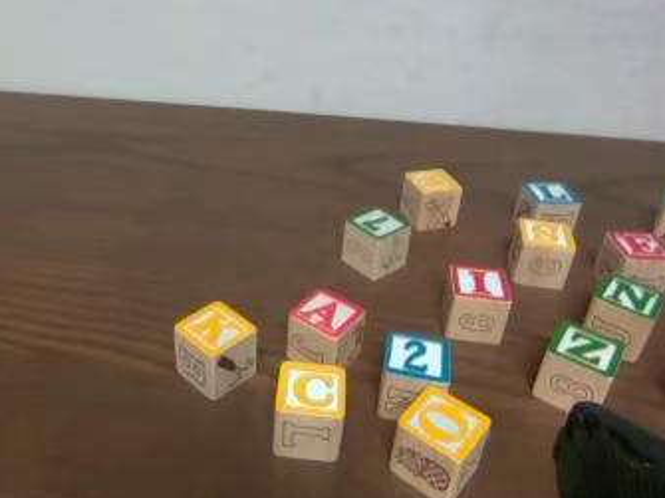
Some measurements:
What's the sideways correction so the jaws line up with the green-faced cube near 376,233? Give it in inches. right: 3.2
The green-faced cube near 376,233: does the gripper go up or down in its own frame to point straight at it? down
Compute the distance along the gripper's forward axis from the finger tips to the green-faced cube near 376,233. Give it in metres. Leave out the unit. 0.273
